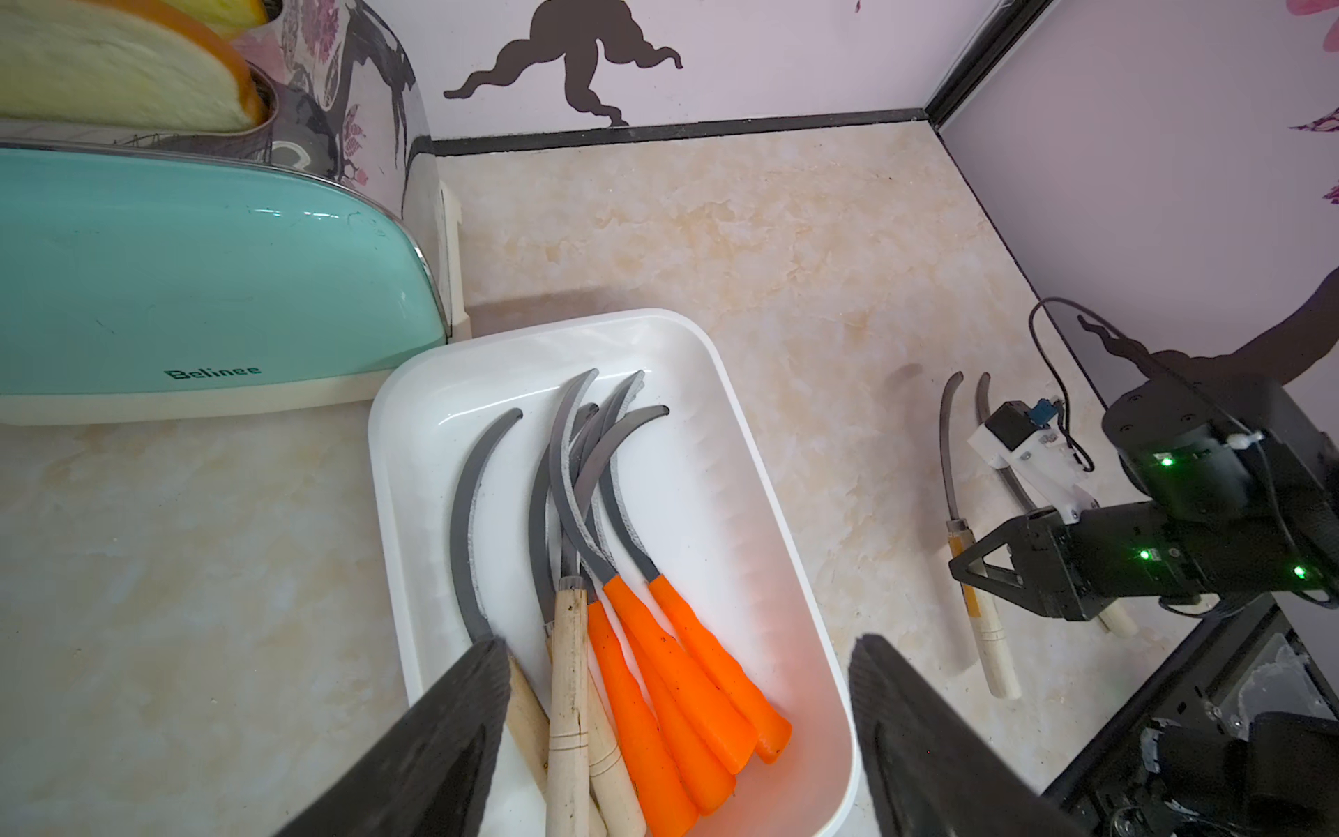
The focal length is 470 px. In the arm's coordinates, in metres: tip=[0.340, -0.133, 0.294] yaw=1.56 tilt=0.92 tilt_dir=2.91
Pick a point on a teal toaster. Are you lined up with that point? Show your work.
Teal toaster: pixel (206, 286)
Spot straight below the gripper: (574, 634)
Offset right in the image: about -0.191 m
Offset up in the image: about 0.143 m
Image right, in the arm's axes = (cos(yaw), sin(yaw)) = (cos(1.56), sin(1.56)) = (0.011, 1.000)
Image up, in the arm's axes = (-sin(yaw), cos(yaw)) = (-1.000, 0.011)
Move = offset right * image right + offset up * image up = -0.191 * (0.011, 1.000) + 0.143 * (-1.000, 0.011) = (-0.145, -0.189) m
Target = tip + move = (0.340, -0.133) + (-0.145, -0.189) = (0.195, -0.322) m
Distance to move = sqrt((-0.145)^2 + (-0.189)^2) = 0.238 m
Lined up (within 0.02 m)? 0.238 >= 0.02, so no
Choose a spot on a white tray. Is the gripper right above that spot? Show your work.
White tray: pixel (704, 513)
Spot straight below the gripper: (574, 634)
Offset right in the image: about 0.106 m
Offset up in the image: about 0.086 m
Image right, in the arm's axes = (cos(yaw), sin(yaw)) = (cos(1.56), sin(1.56)) = (0.011, 1.000)
Image up, in the arm's axes = (-sin(yaw), cos(yaw)) = (-1.000, 0.011)
Move = offset right * image right + offset up * image up = 0.106 * (0.011, 1.000) + 0.086 * (-1.000, 0.011) = (-0.085, 0.107) m
Target = tip + move = (0.340, -0.133) + (-0.085, 0.107) = (0.255, -0.026) m
Distance to move = sqrt((-0.085)^2 + 0.107^2) = 0.137 m
Lined up (within 0.02 m)? 0.137 >= 0.02, so no
